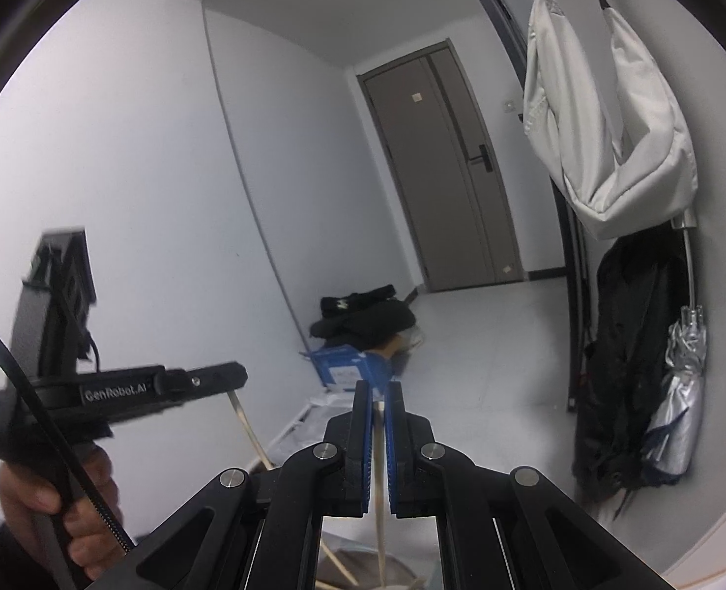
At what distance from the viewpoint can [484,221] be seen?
215.9 cm

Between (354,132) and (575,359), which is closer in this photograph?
(575,359)

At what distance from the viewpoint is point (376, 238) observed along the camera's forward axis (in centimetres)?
218.3

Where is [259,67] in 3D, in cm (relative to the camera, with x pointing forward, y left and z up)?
(135.5, 63.2, 136.0)

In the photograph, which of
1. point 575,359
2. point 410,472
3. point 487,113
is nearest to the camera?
point 410,472

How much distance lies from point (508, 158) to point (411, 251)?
1123 mm

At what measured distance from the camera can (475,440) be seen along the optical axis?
934 mm

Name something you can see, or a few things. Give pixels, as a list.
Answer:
- wooden chopstick (380,511)

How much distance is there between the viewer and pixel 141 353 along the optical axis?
31.07 inches

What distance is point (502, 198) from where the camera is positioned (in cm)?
201.9

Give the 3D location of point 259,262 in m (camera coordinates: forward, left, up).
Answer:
(1.276, 0.455, 0.146)

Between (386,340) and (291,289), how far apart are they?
51.1 centimetres

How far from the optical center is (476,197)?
2122 millimetres

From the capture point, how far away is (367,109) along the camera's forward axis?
2.212m

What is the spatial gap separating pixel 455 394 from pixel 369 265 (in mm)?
1094

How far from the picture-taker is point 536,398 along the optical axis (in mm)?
1004

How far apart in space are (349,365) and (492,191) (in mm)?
1645

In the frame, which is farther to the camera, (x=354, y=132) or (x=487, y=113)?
(x=354, y=132)
